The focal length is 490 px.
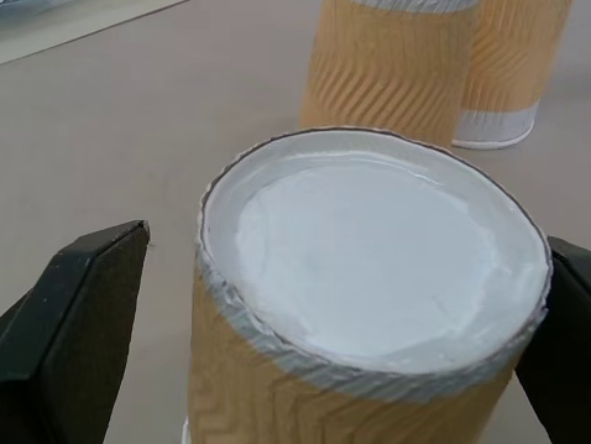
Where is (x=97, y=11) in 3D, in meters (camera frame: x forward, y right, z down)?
(0.335, -0.142, -0.151)

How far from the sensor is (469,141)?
24.5 centimetres

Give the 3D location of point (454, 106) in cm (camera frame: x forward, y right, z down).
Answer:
(18.7, 6.0, -4.4)

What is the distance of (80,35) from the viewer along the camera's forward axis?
310 mm

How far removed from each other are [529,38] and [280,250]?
0.614 feet

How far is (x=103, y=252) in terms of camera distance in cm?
7.7

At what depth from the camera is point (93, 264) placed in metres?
0.073

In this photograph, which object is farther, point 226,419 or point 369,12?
point 369,12

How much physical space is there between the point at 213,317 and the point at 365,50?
0.397ft

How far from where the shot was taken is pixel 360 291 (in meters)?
0.073

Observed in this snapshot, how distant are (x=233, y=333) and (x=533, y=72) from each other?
0.685 feet

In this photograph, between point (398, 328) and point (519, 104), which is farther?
point (519, 104)

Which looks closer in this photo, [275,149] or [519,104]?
[275,149]

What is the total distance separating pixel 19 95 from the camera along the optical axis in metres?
0.255

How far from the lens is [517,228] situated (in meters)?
0.082

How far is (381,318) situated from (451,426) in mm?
19

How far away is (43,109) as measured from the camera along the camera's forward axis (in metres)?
0.247

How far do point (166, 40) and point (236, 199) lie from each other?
10.39 inches

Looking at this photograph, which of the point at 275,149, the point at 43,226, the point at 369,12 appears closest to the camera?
the point at 275,149

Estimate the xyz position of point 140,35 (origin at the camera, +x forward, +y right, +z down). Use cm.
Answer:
(31.4, -10.3, -12.4)

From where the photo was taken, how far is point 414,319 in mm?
70

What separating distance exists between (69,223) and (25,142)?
6.6 cm

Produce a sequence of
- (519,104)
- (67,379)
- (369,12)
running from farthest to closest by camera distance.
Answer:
(519,104), (369,12), (67,379)
